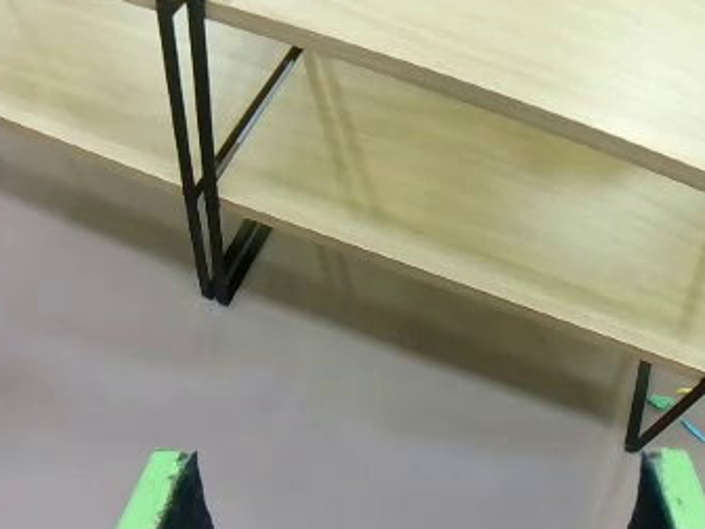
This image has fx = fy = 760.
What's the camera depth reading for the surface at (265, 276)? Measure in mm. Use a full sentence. From where the picture was taken, the surface at (265, 276) is about 702 mm away.
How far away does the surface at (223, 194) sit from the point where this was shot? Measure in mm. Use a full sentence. The estimated depth of the surface at (223, 194) from the camera is 552 mm.
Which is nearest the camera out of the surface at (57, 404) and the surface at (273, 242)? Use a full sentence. The surface at (57, 404) and the surface at (273, 242) differ in depth, and the closer of them is the surface at (57, 404).
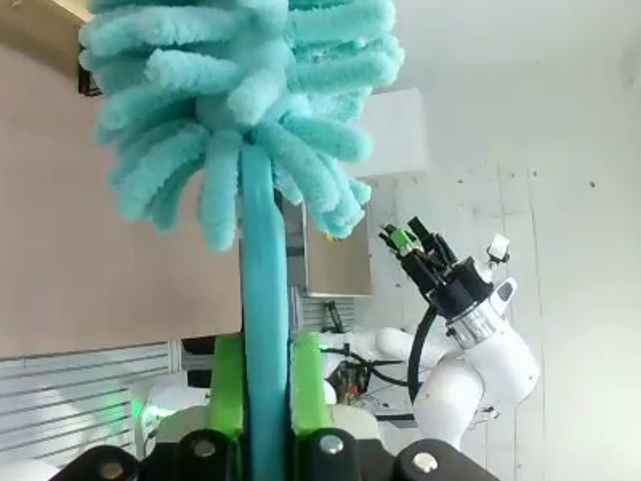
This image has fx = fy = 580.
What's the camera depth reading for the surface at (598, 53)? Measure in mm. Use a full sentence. From where the picture was taken, the surface at (598, 53) is about 3316 mm away.
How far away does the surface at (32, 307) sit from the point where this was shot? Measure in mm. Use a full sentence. The estimated depth of the surface at (32, 307) from the camera is 738 mm.
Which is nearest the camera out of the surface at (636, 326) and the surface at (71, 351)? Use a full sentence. The surface at (636, 326) and the surface at (71, 351) differ in depth, and the closer of them is the surface at (71, 351).
